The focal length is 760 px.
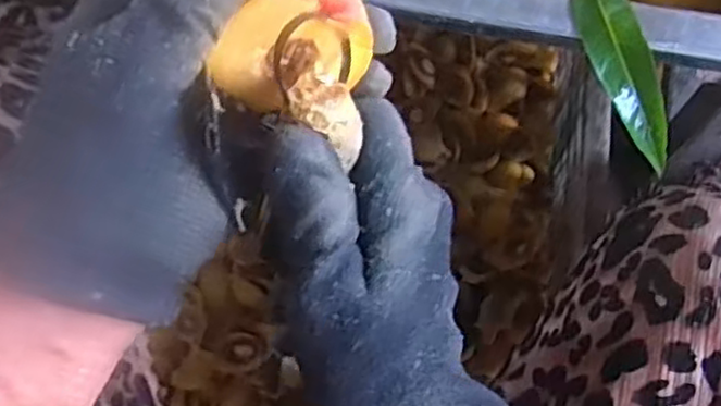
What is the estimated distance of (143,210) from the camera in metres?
0.25

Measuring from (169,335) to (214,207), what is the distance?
36.8 centimetres

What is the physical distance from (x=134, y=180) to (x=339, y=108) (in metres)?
0.07

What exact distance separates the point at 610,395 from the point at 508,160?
1.007 ft

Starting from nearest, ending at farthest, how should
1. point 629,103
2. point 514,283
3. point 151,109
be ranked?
point 151,109 < point 629,103 < point 514,283

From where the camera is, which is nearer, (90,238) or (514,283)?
(90,238)

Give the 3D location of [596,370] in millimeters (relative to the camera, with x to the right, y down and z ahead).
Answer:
(105, 75, 334)

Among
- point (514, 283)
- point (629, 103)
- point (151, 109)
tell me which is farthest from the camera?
point (514, 283)

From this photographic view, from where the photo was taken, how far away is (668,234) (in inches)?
13.35

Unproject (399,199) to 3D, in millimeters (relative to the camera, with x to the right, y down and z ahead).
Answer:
(14, -1, 265)

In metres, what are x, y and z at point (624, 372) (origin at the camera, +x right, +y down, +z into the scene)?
(0.115, 0.074, 0.325)

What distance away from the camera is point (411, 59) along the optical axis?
24.85 inches

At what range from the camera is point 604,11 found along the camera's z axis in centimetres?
32.1

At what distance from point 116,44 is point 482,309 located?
393mm

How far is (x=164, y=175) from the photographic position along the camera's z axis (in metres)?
0.25

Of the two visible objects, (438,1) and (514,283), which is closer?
(438,1)

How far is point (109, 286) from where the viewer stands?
25.7 centimetres

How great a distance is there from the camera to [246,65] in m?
0.28

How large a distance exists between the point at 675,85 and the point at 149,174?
1.709 feet

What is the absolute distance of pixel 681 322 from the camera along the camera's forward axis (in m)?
0.32

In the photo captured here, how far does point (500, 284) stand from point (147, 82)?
1.268 feet

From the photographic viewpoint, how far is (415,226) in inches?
10.47

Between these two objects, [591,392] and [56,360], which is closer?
[56,360]
